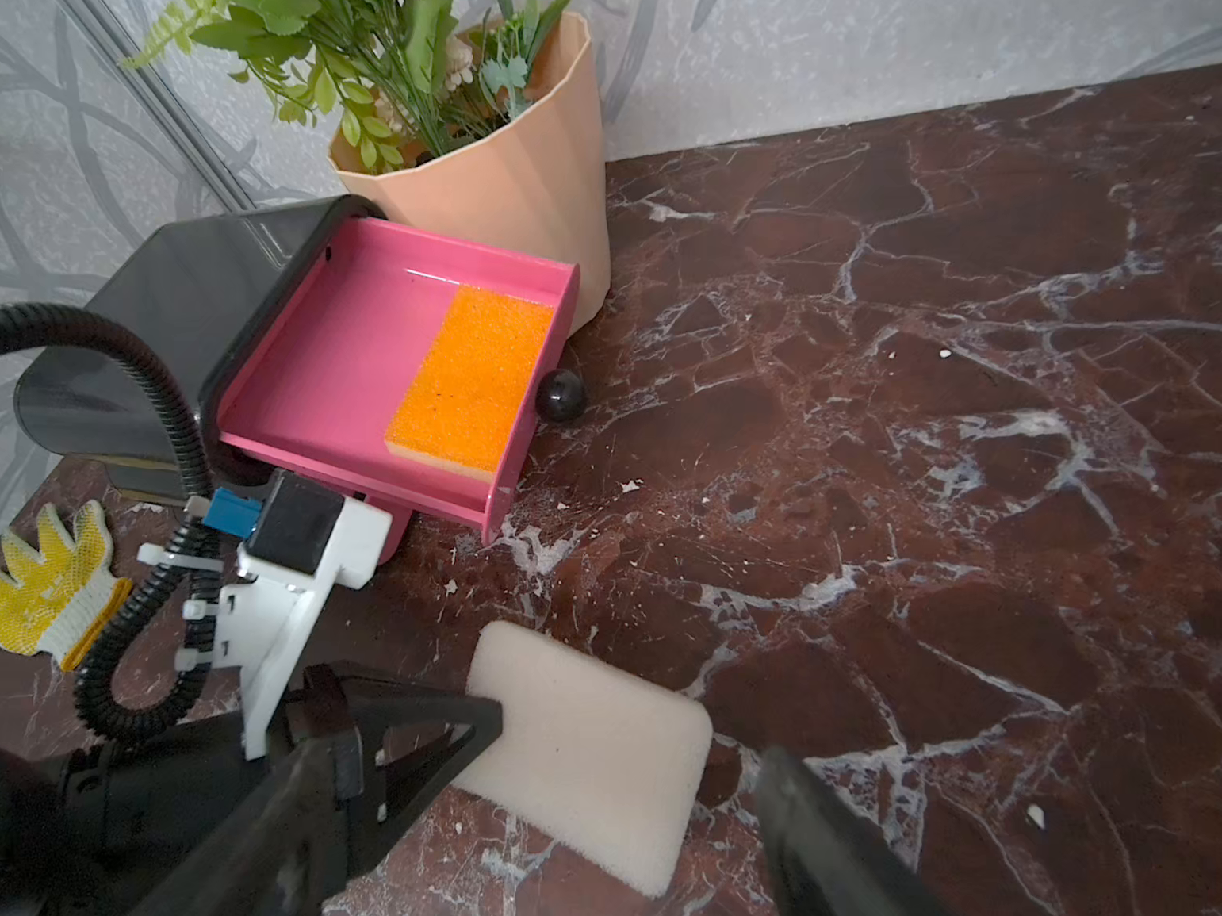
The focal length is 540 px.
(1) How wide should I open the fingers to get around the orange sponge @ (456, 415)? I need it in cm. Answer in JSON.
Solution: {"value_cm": 6.4}
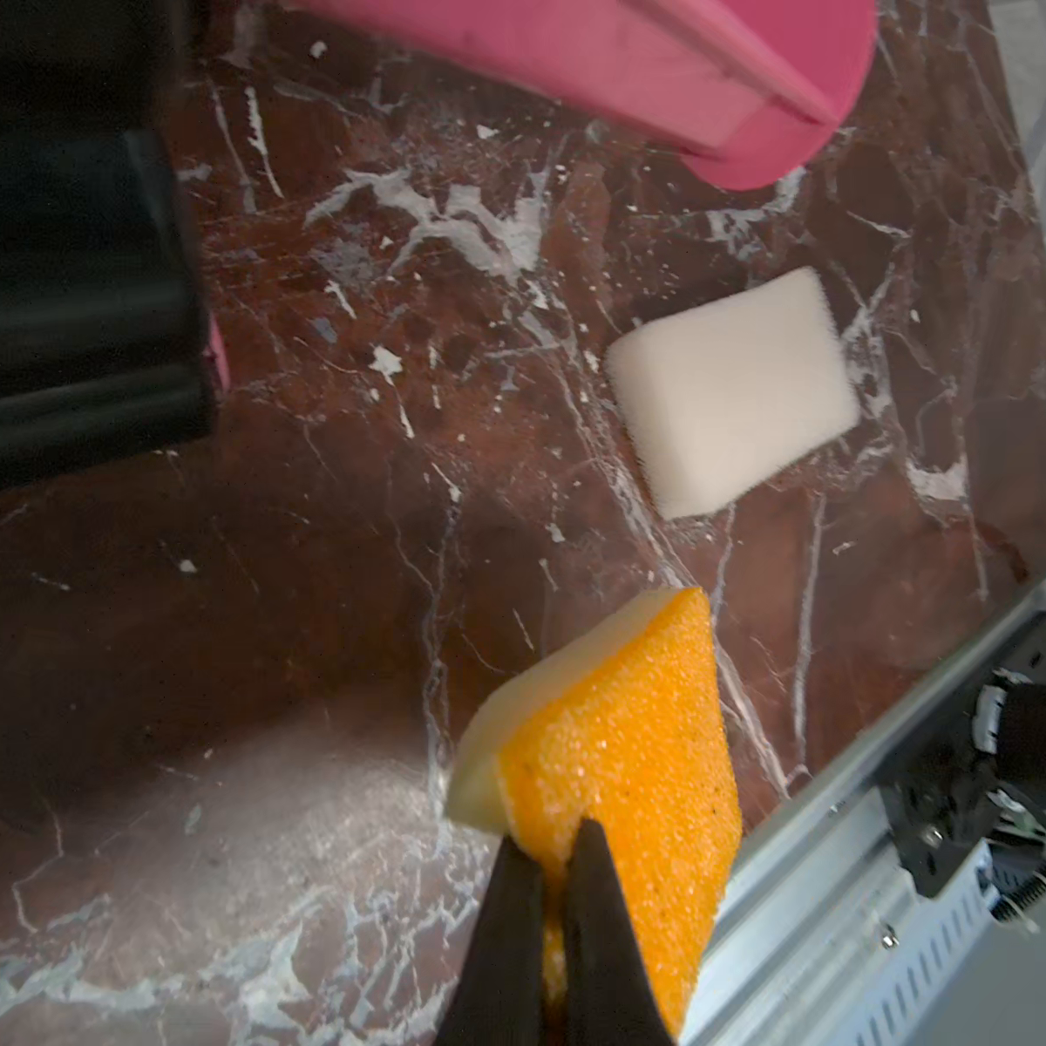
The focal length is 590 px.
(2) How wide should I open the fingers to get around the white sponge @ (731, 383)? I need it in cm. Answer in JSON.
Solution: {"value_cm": 6.9}
